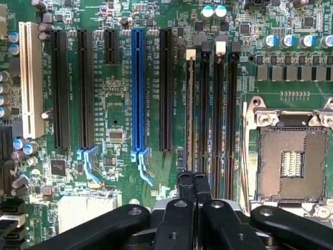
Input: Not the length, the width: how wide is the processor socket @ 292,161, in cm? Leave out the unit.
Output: 5
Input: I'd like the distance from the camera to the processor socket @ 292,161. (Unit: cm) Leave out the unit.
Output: 21
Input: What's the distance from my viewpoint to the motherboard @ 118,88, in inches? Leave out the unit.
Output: 9
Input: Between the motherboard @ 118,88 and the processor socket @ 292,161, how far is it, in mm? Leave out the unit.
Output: 143
